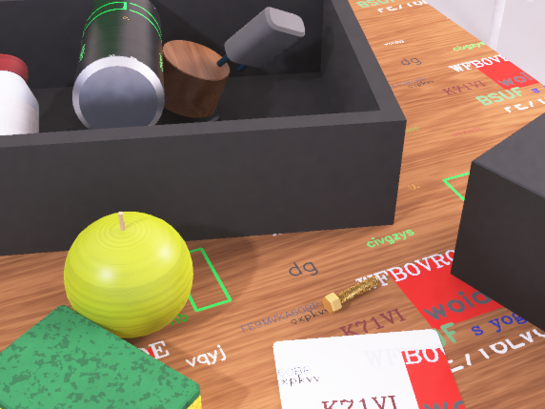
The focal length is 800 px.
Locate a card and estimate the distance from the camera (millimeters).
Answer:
(365,379), 392 millimeters

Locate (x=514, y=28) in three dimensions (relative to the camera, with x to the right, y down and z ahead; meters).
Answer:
(0.702, -0.512, 2.314)

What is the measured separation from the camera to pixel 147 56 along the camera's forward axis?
1.533 ft

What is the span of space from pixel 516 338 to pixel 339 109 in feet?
0.716

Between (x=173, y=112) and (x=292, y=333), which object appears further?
(x=173, y=112)

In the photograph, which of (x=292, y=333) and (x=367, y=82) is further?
(x=367, y=82)

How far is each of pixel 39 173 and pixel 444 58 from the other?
364mm

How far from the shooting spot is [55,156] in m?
0.426

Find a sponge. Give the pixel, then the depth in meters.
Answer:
[88, 399], 0.348 meters

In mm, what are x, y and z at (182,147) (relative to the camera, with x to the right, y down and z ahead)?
(-49, -31, 432)

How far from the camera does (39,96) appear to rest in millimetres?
598

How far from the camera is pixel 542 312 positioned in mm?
413

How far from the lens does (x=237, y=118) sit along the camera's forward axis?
575mm

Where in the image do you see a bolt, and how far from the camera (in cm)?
(348,295), 43.0 cm

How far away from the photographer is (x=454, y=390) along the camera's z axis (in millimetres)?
388

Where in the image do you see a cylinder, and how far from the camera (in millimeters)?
(192, 78), 529 millimeters

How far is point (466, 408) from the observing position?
0.380 meters

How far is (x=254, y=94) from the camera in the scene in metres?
0.602

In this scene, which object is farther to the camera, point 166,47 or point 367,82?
point 166,47

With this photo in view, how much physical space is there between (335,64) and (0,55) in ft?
0.744

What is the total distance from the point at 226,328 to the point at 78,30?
0.279m
